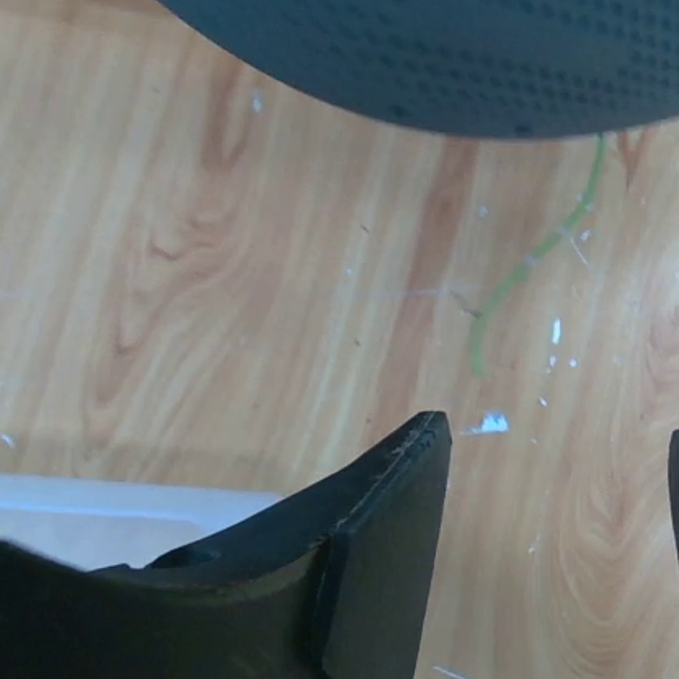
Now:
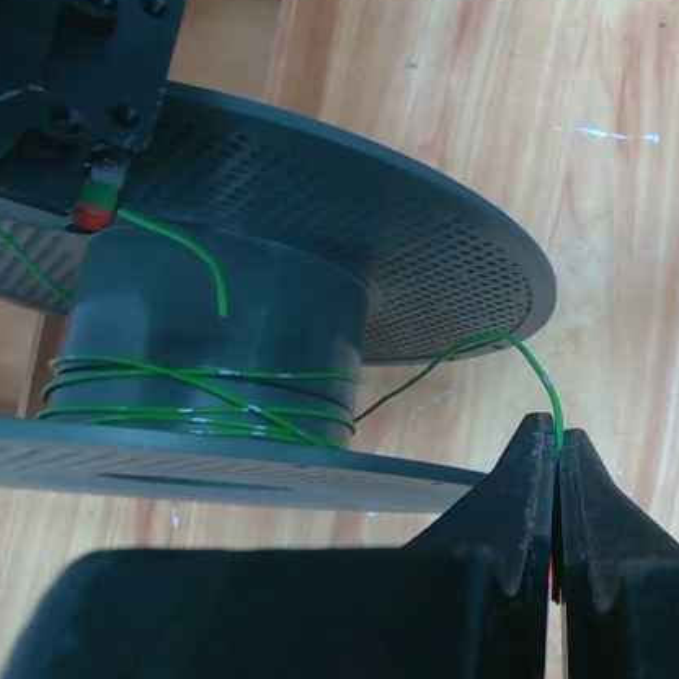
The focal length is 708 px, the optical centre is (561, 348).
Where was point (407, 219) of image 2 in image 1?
moved
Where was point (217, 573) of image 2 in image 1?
on the gripper
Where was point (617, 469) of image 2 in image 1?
out of view
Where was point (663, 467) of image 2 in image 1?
out of view
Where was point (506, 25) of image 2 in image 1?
out of view
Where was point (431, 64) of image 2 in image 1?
out of view
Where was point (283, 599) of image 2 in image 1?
on the gripper
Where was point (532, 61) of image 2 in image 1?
out of view
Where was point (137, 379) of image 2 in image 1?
out of view
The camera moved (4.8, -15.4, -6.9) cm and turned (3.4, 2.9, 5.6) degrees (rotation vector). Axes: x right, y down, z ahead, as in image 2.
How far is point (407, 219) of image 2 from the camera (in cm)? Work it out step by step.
Same point in image 1: it moved, so can't triangulate
Estimated depth ≈ 17.0 cm
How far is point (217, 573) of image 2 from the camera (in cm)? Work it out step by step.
Same point in image 1: it moves with the camera, so can't triangulate
Estimated depth ≈ 3.4 cm
